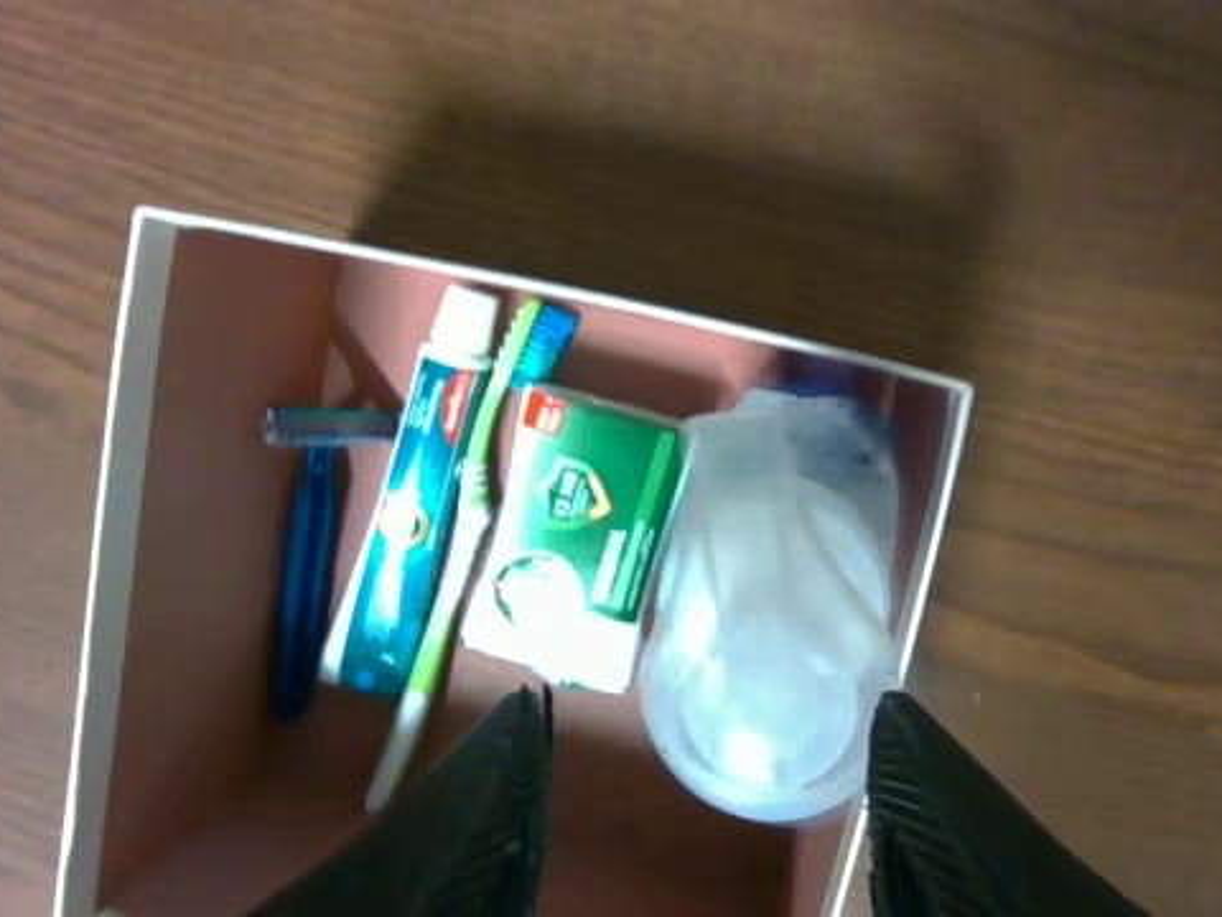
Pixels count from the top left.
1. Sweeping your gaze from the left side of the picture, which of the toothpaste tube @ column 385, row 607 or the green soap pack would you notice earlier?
The toothpaste tube.
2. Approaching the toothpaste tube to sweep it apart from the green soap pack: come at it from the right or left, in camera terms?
Right.
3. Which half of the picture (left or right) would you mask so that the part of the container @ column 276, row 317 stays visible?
Right.
